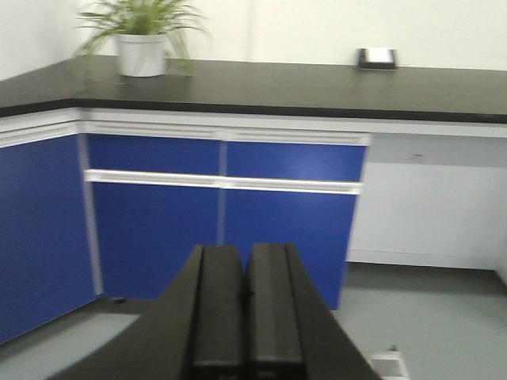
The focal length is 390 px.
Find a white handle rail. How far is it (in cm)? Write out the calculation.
Location: (223, 182)
Edge pixels: (85, 175), (361, 189)
Size in the image = √((361 − 85)² + (189 − 175)²) = 276 px
Real size ≈ 78.2 cm
Distance from the camera = focal length × real size ÷ size in the image = 390 × 78.2 ÷ 276 = 110.5 cm
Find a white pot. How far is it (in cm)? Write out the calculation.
Location: (142, 39)
Edge pixels: (117, 56), (165, 56)
Size in the image = 165 − 117 = 48 px
Real size ≈ 15.4 cm
Distance from the camera = focal length × real size ÷ size in the image = 390 × 15.4 ÷ 48 = 125.1 cm
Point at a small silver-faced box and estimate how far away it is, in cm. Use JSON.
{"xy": [376, 57], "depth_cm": 158.0}
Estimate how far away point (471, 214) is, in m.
1.535
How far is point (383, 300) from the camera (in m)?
1.484
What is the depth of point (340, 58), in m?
1.646
